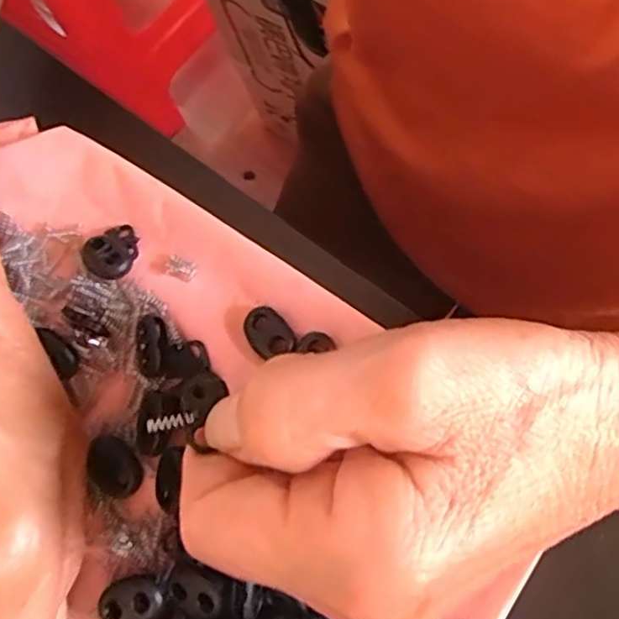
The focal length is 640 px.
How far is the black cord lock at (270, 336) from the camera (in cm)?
22.7
